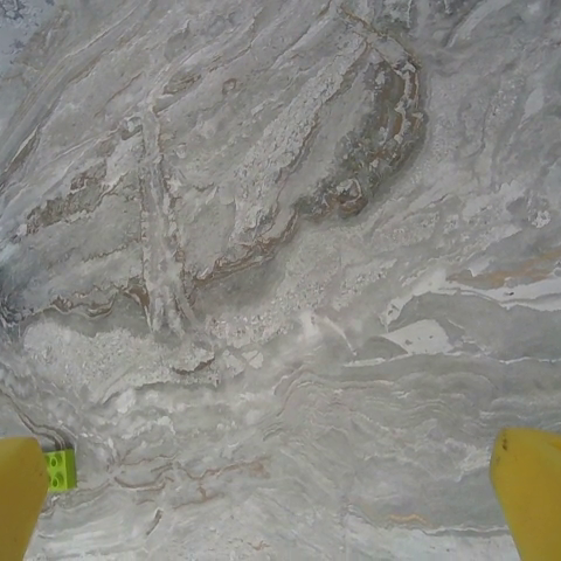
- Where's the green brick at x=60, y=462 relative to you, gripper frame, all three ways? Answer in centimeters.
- 17.0 centimeters left, then 22.6 centimeters down, then 20.9 centimeters forward
